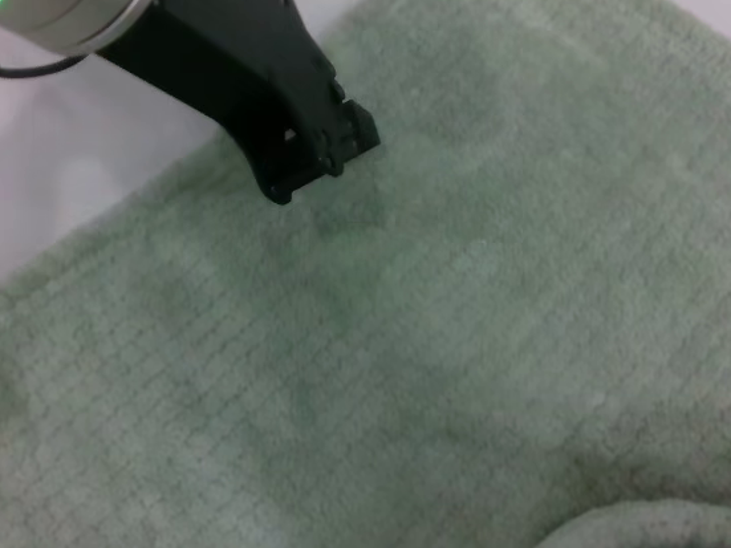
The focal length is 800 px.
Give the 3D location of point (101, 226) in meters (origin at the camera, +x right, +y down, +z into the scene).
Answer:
(-0.108, -0.020, 0.329)

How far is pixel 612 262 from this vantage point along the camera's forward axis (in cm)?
33.5

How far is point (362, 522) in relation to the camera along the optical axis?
11.46 inches

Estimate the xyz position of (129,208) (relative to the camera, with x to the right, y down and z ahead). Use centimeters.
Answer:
(-9.8, -2.7, 33.2)

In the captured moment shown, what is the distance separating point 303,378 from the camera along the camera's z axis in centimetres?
31.1

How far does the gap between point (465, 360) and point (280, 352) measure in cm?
7.3

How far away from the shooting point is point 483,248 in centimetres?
33.6

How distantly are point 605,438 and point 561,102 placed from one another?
0.151m

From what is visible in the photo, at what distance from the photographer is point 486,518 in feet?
0.963

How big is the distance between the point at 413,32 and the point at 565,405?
18.3cm

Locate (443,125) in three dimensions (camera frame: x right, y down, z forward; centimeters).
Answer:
(3.5, -6.6, 35.7)

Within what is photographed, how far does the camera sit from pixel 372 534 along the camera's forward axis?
290 millimetres

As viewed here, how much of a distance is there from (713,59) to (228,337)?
252mm

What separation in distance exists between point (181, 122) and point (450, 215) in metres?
0.123

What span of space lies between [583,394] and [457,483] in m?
0.061

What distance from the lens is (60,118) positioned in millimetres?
346

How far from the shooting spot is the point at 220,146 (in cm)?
34.5

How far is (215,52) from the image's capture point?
9.31 inches
